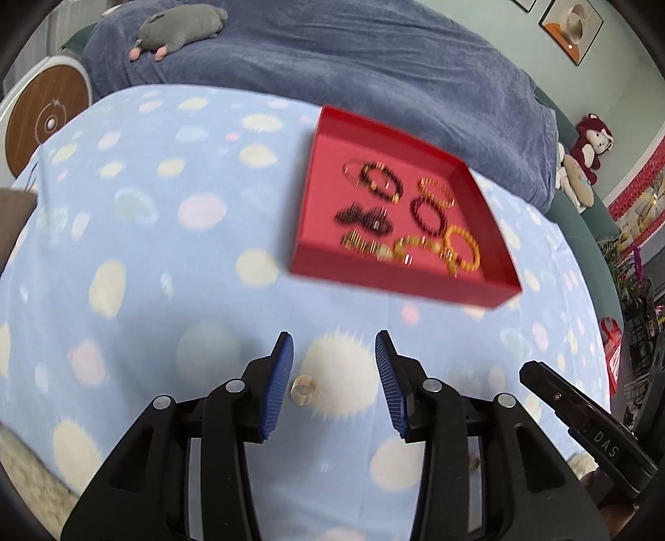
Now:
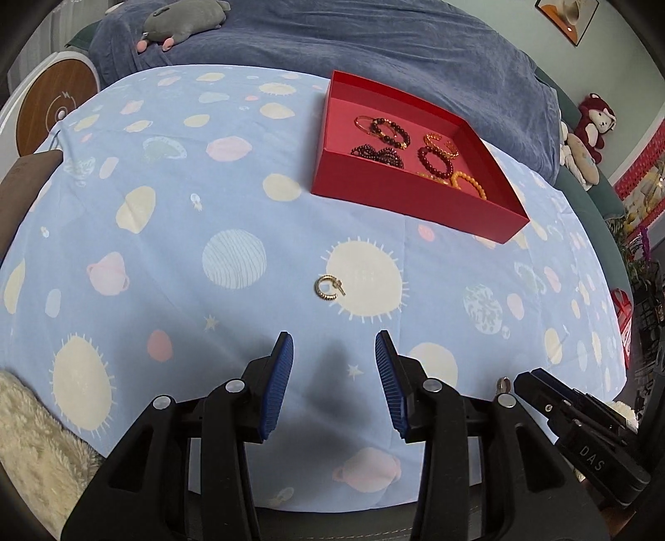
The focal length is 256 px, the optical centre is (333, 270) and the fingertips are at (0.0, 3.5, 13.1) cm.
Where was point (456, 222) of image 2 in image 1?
[444, 298]
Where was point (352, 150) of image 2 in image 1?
[337, 214]
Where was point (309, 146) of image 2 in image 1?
[290, 207]
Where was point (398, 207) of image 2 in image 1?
[382, 289]
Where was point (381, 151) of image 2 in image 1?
[370, 212]
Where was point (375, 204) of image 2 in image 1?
[358, 282]
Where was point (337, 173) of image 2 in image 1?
[317, 257]
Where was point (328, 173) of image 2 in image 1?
[308, 257]
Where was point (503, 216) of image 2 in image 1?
[495, 291]
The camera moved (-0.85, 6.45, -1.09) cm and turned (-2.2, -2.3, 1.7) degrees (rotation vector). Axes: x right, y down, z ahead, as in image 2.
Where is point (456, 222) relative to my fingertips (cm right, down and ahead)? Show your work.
Same point in image 1: (444, 298)
Lens distortion: too large to triangulate
Depth by eye ~ 24.0 cm
Right of the camera ~ 12.7 cm
Down from the camera ~ -5.0 cm
Offset = (right, down, depth) - fingertips = (12.7, -5.0, 24.0) - (0.0, 3.5, 13.1) = (12.7, -8.5, 10.9) cm
Is that point where the fingertips would close? no
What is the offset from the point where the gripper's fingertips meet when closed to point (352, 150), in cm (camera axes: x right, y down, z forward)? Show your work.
Same point in image 1: (337, 214)
Lens distortion: too large to triangulate
Depth by eye ~ 25.8 cm
Right of the camera ~ 2.1 cm
Down from the camera ~ -13.1 cm
Offset = (right, down, depth) - fingertips = (2.1, -13.1, 25.8) - (0.0, 3.5, 13.1) = (2.1, -16.6, 12.7) cm
Is that point where the fingertips would close? no
